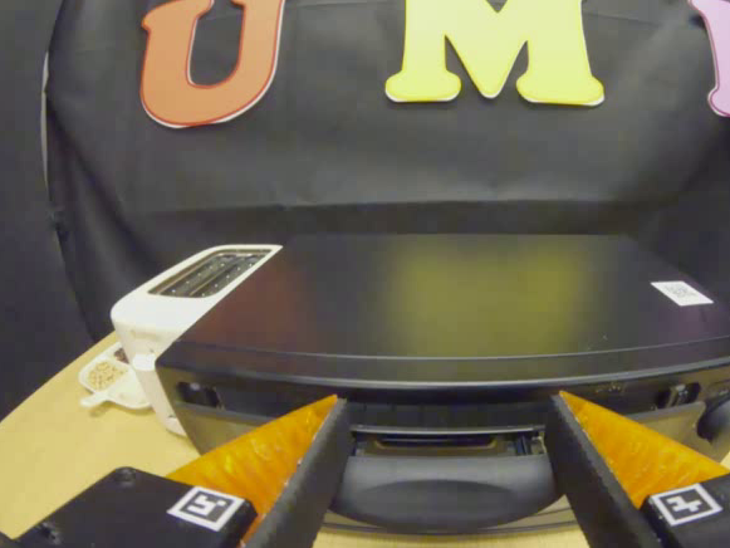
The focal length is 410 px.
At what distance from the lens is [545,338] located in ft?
0.568

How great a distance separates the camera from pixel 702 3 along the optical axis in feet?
1.149

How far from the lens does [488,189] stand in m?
0.540

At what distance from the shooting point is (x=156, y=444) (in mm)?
328

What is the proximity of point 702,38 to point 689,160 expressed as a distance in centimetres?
27.5

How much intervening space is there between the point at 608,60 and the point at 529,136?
20.4 centimetres

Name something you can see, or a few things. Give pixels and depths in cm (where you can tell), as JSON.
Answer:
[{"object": "black toaster oven", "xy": [463, 304], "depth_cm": 21.7}, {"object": "round knob", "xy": [726, 415], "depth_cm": 11.9}, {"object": "white pop-up toaster", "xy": [192, 298]}, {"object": "small white dish", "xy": [108, 377]}]

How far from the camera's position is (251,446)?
0.115m

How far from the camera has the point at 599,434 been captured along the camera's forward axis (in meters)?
0.103

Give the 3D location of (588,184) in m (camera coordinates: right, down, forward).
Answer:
(0.326, -0.151, 0.517)

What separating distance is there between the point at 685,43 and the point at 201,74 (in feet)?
2.652

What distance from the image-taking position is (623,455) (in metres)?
0.087

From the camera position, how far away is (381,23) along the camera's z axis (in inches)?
19.04

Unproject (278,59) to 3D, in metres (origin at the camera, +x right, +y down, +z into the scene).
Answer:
(-0.147, -0.356, 0.514)

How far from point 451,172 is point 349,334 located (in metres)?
0.417

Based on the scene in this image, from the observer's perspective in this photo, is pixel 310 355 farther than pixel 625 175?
No

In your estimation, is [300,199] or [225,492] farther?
[300,199]

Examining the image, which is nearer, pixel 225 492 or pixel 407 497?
pixel 225 492
